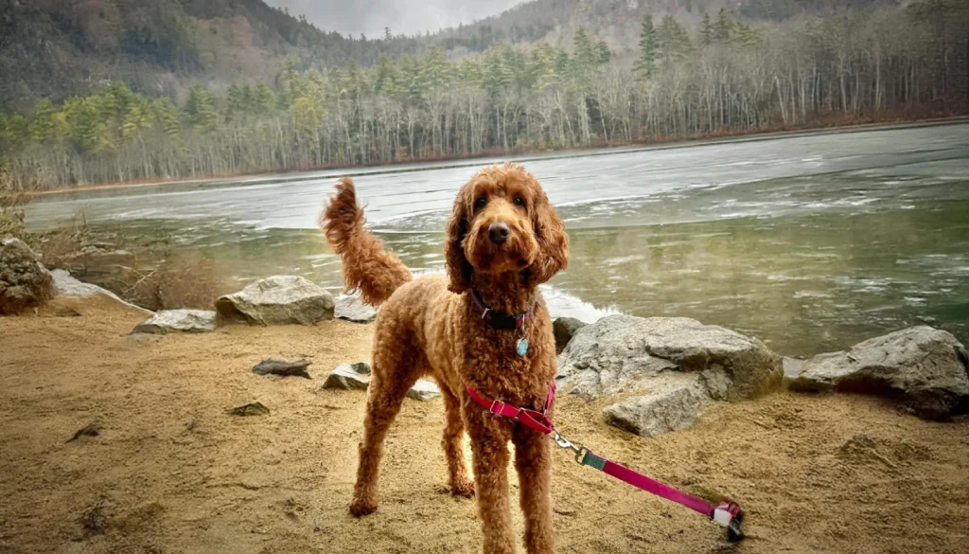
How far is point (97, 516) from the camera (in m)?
2.641
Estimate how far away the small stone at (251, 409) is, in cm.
403.1
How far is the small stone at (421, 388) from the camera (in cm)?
442.6
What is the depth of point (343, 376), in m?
4.520
